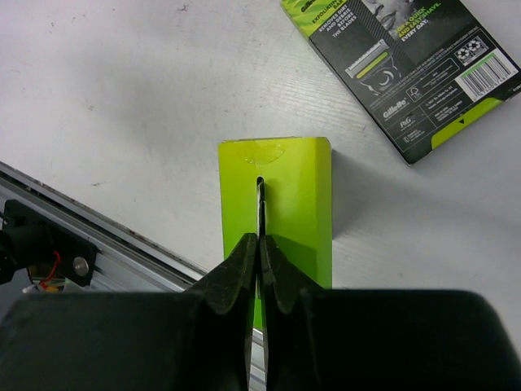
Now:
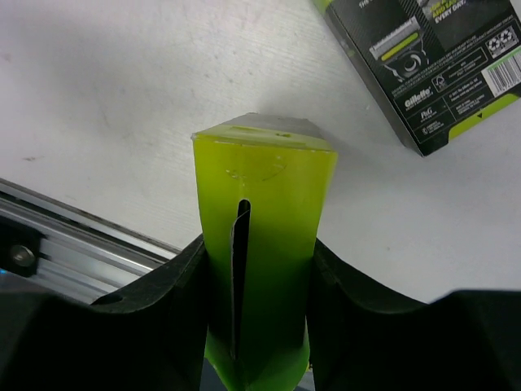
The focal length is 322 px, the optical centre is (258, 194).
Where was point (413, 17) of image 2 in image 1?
[381, 39]
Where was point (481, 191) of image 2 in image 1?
[501, 212]
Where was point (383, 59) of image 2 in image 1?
[358, 77]
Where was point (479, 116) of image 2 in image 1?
[461, 121]
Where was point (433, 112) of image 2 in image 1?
[412, 120]
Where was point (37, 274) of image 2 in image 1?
[90, 284]
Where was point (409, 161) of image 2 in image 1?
[413, 180]
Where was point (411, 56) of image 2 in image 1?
[384, 72]
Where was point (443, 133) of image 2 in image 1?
[425, 141]
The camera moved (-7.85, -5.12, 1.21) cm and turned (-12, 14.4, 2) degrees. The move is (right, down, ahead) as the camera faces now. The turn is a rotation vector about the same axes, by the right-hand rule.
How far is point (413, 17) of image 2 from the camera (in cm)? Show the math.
In image 1: (381, 39)
Lens distortion: small
With the camera's turn undone = (381, 39) rotated by (12, -14.4, -2) degrees = (298, -44)
Shift in x = 298 - 413 = -115 px
Pixels from centre = 298 - 258 = 40 px
Depth = (focal length * move right - pixels from centre * move ahead) / shift = (322 * (-7.85) - 40 * 1.21) / (-115) = (-2527.7 - 48.4) / (-115) = -2576.1 / (-115) = 22.4 cm
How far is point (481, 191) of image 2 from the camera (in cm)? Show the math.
In image 1: (501, 212)
Lens distortion: small
With the camera's turn undone = (501, 212) rotated by (12, -14.4, -2) degrees = (393, 140)
Shift in x = 393 - 481 = -88 px
Pixels from centre = 393 - 258 = 135 px
Depth = (focal length * move right - pixels from centre * move ahead) / shift = (322 * (-7.85) - 135 * 1.21) / (-88) = (-2527.7 - 163.35) / (-88) = -2691.05 / (-88) = 30.6 cm
